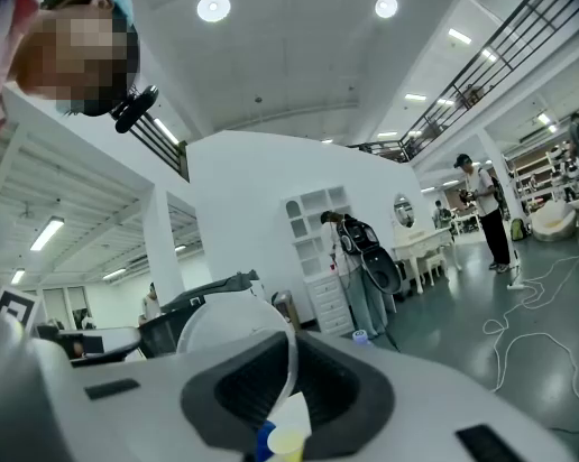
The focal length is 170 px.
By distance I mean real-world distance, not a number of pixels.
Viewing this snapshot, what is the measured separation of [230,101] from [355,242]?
543.3 cm

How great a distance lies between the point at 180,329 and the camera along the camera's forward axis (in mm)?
735

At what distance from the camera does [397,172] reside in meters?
2.680

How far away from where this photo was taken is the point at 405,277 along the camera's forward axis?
199.1cm

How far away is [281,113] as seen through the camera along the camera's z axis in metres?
5.219

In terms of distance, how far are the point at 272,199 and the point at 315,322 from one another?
76.25 inches

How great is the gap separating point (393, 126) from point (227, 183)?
281.56 inches

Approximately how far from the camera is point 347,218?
1.630 metres

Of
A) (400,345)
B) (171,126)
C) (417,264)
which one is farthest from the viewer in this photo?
(171,126)

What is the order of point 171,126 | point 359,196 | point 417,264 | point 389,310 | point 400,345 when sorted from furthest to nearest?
point 171,126 > point 359,196 > point 417,264 > point 389,310 > point 400,345

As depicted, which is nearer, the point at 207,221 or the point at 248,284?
the point at 248,284

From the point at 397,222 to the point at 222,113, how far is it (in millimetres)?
5674

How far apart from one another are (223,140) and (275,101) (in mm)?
3389

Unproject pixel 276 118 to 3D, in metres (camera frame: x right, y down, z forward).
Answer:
(-0.449, -3.901, 5.315)

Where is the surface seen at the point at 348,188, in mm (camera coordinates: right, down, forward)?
(912, -665, 2532)

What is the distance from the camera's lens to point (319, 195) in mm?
2367

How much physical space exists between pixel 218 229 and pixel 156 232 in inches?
38.77

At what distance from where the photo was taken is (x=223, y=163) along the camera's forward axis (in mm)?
2616

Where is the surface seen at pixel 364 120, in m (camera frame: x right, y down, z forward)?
(2.864, -4.374, 5.726)

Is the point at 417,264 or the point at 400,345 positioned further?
the point at 417,264

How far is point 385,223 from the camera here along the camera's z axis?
8.077 ft

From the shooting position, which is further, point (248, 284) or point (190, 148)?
point (190, 148)

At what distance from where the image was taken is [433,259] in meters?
2.037
